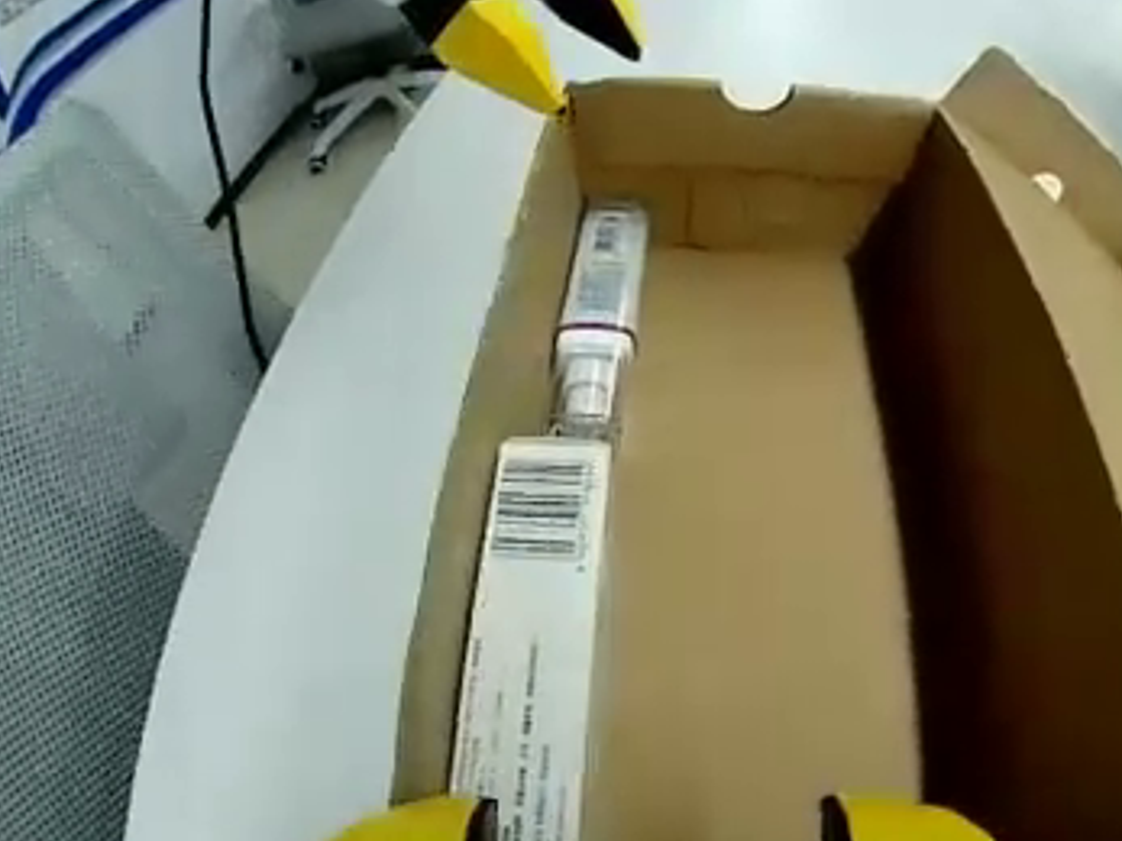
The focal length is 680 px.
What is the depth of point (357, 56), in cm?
171.6
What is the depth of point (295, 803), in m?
0.181
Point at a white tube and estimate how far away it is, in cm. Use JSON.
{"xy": [599, 305], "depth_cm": 24.2}
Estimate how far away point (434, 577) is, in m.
0.134
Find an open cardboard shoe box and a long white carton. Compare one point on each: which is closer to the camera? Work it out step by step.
Open cardboard shoe box: at (751, 519), depth ≈ 23.0 cm
Long white carton: at (535, 680), depth ≈ 14.1 cm
Comparison: 14.1 < 23.0
Answer: long white carton
